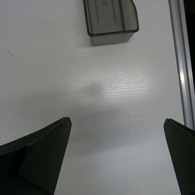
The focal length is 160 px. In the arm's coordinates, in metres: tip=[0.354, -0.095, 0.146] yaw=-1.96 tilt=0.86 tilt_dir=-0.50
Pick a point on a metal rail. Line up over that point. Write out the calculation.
Metal rail: at (183, 65)
Where the gripper would land: (106, 110)
Offset right in the picture: about 0.158 m
Offset up in the picture: about 0.092 m
Picture right, in the arm's axes = (cos(yaw), sin(yaw)) = (cos(-1.96), sin(-1.96)) = (-0.379, -0.925)
Picture up, in the arm's axes = (-sin(yaw), cos(yaw)) = (0.925, -0.379)
Move = offset right * picture right + offset up * picture up = 0.158 * (-0.379, -0.925) + 0.092 * (0.925, -0.379) = (0.025, -0.181) m
Target = tip + move = (0.354, -0.095) + (0.025, -0.181) = (0.379, -0.276) m
Distance to move = sqrt(0.025^2 + (-0.181)^2) = 0.183 m
Lined up before the move (within 0.02 m)? 0.183 >= 0.02, so no
